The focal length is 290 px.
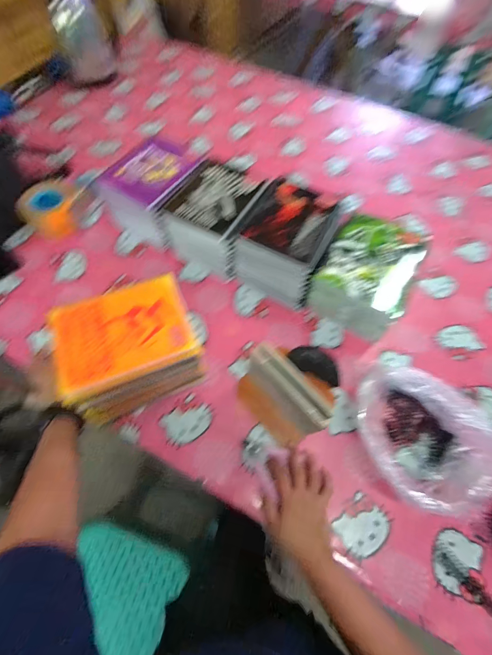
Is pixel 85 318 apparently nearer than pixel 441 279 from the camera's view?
Yes

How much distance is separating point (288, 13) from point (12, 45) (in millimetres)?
1361

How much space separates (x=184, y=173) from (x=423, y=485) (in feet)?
2.354

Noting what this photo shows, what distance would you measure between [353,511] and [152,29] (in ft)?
5.814

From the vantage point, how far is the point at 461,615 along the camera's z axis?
39.7 centimetres

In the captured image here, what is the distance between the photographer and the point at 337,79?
1838 millimetres

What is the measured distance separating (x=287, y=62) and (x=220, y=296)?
187.6cm

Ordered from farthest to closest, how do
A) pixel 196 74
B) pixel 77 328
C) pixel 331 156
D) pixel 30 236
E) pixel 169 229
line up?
pixel 196 74 → pixel 331 156 → pixel 30 236 → pixel 169 229 → pixel 77 328

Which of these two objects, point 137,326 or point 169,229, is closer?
point 137,326

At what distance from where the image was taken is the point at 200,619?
453 mm

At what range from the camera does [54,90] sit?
3.141 ft

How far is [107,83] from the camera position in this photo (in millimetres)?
988

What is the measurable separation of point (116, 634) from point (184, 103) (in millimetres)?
1360

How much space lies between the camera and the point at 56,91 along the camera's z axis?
3.159 ft

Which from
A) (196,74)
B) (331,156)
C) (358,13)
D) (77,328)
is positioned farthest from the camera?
(358,13)

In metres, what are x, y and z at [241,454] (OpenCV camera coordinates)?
(-0.008, 0.212, 0.479)

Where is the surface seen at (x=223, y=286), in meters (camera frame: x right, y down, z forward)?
(-0.048, -0.089, 0.627)

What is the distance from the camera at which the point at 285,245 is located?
529mm

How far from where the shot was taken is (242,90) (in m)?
0.971

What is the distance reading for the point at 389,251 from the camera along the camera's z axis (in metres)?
0.529

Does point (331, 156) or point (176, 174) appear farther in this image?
point (331, 156)

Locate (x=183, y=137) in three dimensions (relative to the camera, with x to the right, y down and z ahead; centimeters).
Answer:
(-18.1, -55.0, 82.8)

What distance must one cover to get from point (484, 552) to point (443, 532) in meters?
0.055
